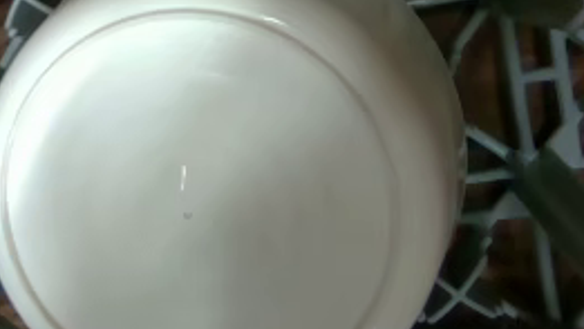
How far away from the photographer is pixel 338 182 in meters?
0.141

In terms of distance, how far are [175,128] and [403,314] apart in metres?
0.057

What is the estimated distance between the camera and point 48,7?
0.651 feet

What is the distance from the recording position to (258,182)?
142 mm

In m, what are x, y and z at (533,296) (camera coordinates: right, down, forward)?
(0.068, 0.037, 0.234)

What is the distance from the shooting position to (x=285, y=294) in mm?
147

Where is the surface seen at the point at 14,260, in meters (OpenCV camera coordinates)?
(-0.059, 0.021, 0.151)

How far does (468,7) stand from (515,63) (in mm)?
20

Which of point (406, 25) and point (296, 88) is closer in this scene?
point (296, 88)

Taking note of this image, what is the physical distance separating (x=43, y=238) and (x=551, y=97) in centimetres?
14.5

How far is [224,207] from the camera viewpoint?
144 millimetres

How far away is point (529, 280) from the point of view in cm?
23.3

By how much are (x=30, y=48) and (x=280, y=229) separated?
6.2cm

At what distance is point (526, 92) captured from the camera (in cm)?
21.5

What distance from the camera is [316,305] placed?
0.148m

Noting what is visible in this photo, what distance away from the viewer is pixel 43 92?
0.457ft

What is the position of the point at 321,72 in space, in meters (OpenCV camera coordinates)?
(0.005, -0.017, 0.136)

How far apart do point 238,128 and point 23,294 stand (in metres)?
0.060

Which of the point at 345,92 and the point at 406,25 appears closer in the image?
the point at 345,92

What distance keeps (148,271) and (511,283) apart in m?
0.126
